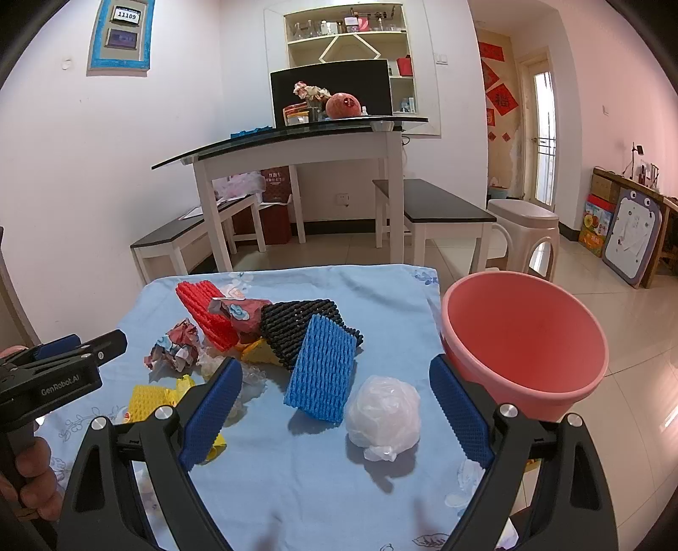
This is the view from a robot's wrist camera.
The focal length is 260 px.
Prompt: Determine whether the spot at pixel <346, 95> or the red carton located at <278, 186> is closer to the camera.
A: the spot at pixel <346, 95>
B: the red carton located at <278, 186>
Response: A

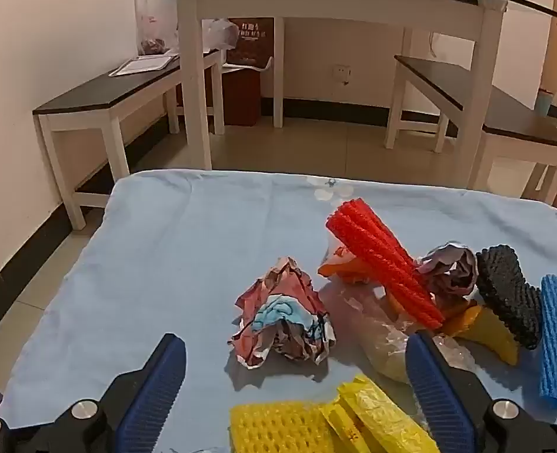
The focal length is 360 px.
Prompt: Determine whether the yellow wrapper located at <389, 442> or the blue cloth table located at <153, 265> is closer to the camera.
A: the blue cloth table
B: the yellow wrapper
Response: B

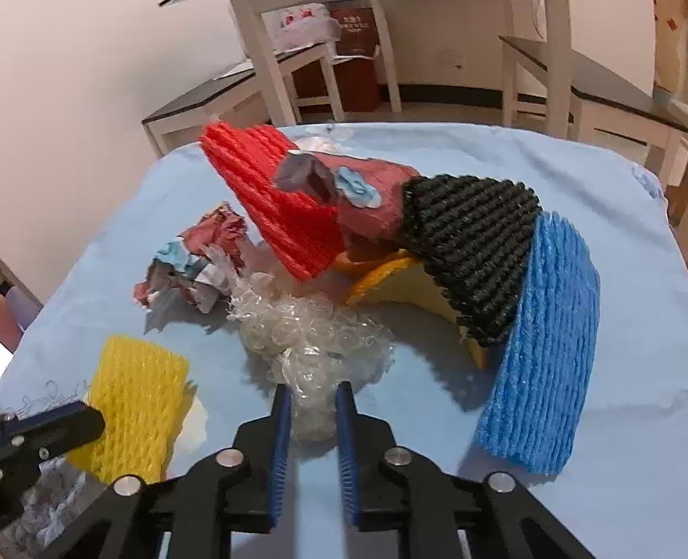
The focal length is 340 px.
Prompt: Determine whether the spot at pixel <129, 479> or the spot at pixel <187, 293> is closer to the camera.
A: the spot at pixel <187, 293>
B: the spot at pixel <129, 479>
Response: B

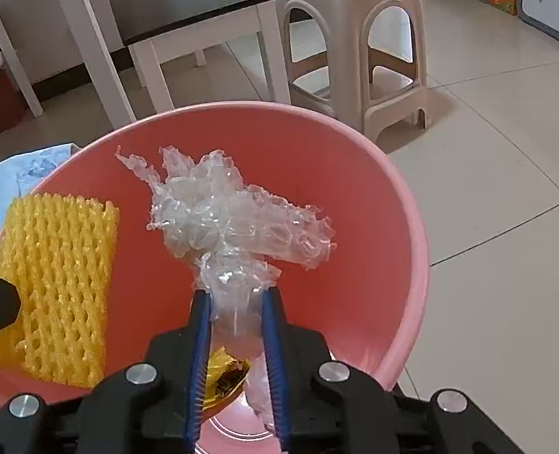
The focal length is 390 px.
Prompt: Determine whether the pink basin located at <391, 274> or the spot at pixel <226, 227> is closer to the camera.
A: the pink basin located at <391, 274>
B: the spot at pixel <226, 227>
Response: B

